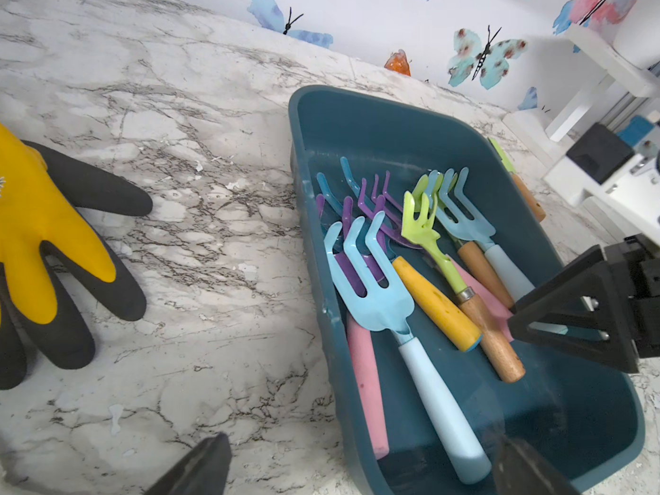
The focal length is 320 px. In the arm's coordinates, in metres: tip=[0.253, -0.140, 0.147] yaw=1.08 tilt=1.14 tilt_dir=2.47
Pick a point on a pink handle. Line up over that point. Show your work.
Pink handle: at (357, 334)
Where the gripper would land: (279, 487)
Gap right in the image ≈ 0.042 m
Gap up in the image ≈ 0.092 m
Image right, in the arm's axes = (cos(yaw), sin(yaw)) = (cos(1.08), sin(1.08)) = (0.471, 0.882)
Image up, in the arm's axes = (-sin(yaw), cos(yaw)) = (-0.882, 0.471)
Move = gap right × image right + gap up × image up = 0.042 × (0.471, 0.882) + 0.092 × (-0.882, 0.471) = (-0.061, 0.080) m
Target = tip + move = (0.253, -0.140) + (-0.061, 0.080) = (0.192, -0.060) m
Distance to move = √((-0.061)² + 0.080²) = 0.101 m
Lined up before the move (within 0.02 m)? 0.101 ≥ 0.02, so no
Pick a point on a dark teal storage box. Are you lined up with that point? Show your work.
Dark teal storage box: at (572, 407)
Where the gripper would land: (279, 487)
Gap right in the image ≈ 0.250 m
Gap up in the image ≈ 0.061 m
Image right, in the arm's axes = (cos(yaw), sin(yaw)) = (cos(1.08), sin(1.08)) = (0.471, 0.882)
Image up, in the arm's axes = (-sin(yaw), cos(yaw)) = (-0.882, 0.471)
Move = gap right × image right + gap up × image up = 0.250 × (0.471, 0.882) + 0.061 × (-0.882, 0.471) = (0.064, 0.249) m
Target = tip + move = (0.253, -0.140) + (0.064, 0.249) = (0.317, 0.109) m
Distance to move = √(0.064² + 0.249²) = 0.257 m
Lined up (within 0.02 m)? 0.257 ≥ 0.02, so no
